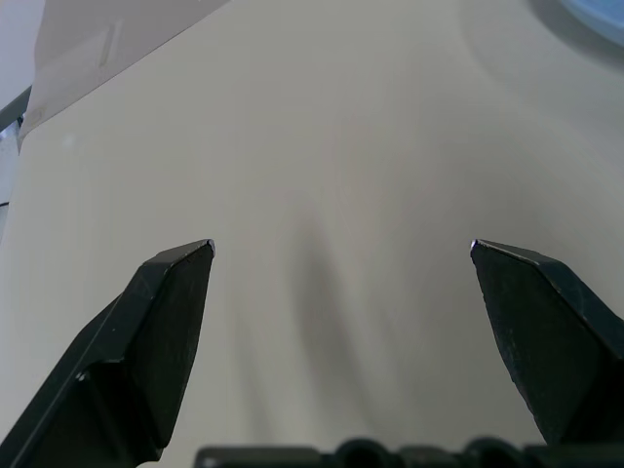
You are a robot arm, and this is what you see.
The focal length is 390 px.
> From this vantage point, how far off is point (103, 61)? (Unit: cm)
The depth is 35.5 cm.
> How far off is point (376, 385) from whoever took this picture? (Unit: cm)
14.0 cm from the camera.
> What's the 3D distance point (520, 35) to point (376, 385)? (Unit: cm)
Roughly 17.0 cm.
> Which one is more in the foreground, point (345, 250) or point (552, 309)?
It looks like point (552, 309) is nearer.
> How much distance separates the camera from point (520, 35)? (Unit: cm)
Depth: 17.8 cm.
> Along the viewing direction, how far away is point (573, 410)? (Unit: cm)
Point (573, 410) sits about 6.6 cm away.
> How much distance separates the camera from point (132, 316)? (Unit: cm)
6.4 cm, roughly.
